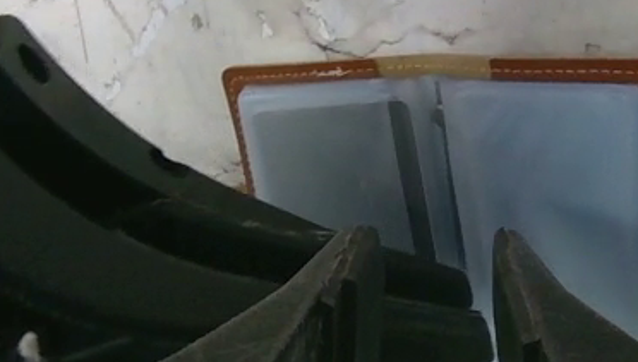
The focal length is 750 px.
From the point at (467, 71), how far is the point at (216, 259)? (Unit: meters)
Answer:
0.078 m
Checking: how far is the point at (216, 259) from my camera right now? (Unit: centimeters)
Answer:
16.2 cm
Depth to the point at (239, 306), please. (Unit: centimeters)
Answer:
14.1 cm
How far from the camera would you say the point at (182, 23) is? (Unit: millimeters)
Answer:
260 mm
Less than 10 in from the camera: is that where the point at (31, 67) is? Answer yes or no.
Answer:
yes
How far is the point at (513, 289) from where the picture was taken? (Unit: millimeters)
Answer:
104 mm
